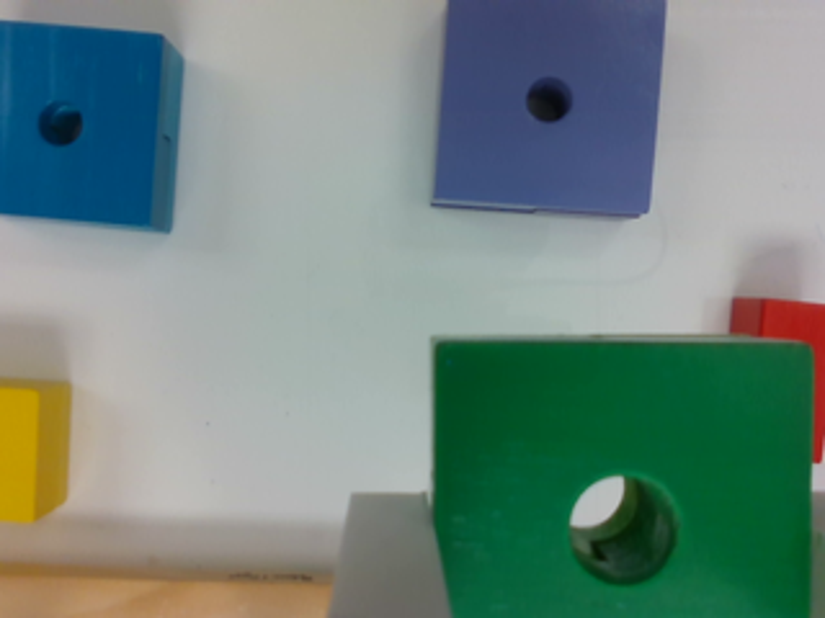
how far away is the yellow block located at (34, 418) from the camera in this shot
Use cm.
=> 28.3
